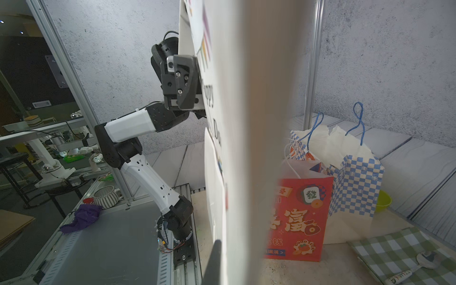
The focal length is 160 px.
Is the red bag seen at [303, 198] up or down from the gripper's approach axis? down
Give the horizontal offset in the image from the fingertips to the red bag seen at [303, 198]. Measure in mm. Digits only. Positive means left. -188
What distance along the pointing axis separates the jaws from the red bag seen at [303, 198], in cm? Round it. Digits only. 24
